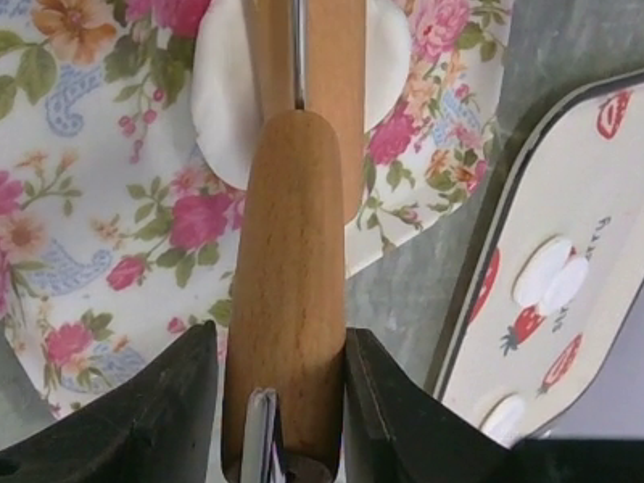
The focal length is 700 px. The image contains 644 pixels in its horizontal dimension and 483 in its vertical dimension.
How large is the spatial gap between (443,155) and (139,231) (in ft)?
0.500

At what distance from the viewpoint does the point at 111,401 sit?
0.327 feet

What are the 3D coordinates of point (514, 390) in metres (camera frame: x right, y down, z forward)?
(0.157, 0.122, 0.572)

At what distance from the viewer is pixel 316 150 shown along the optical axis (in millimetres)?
166

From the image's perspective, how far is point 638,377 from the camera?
26.60 inches

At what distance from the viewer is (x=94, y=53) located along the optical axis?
18.7 cm

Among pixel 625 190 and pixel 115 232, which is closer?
pixel 115 232

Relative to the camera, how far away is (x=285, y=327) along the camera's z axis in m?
0.131

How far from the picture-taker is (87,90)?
19.1 centimetres

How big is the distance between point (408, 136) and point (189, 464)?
7.88 inches

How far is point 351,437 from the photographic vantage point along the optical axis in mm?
118

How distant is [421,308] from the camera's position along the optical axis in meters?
0.394

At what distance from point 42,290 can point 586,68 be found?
296 mm

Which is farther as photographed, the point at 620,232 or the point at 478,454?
the point at 620,232

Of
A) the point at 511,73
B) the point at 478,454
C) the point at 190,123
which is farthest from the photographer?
the point at 511,73

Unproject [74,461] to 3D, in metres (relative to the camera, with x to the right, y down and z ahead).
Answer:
(-0.028, 0.025, 0.077)

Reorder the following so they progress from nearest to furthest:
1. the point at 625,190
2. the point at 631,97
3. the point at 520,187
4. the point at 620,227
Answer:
the point at 520,187 < the point at 631,97 < the point at 625,190 < the point at 620,227

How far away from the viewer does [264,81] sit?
0.198 meters

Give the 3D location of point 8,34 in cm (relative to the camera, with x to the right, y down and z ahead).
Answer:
(-7.7, -5.1, 17.0)

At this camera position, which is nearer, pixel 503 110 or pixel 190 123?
pixel 190 123

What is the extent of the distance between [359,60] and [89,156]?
83 millimetres

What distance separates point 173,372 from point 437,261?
0.910 feet

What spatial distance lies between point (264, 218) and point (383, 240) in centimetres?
16.0
